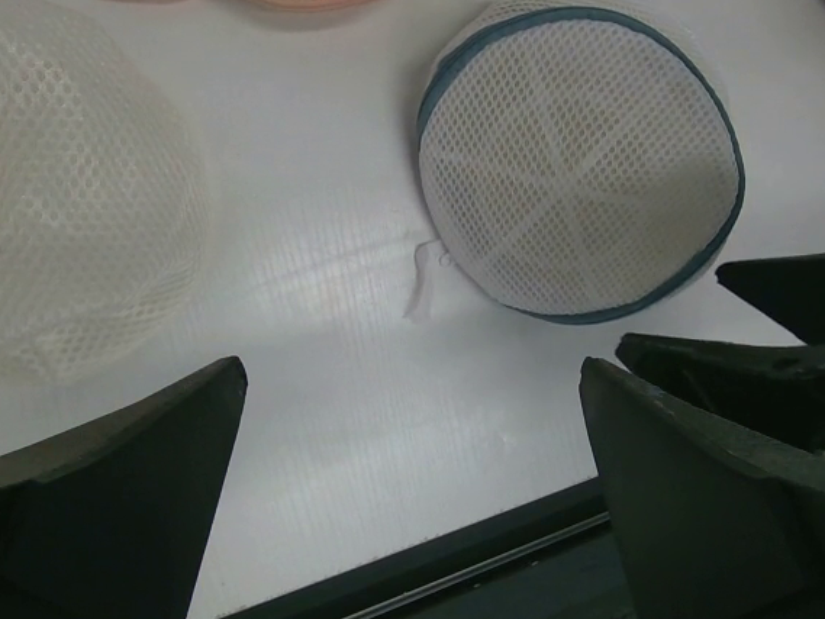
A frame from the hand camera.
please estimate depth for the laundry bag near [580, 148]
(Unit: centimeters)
28.1

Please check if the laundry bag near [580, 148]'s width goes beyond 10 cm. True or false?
true

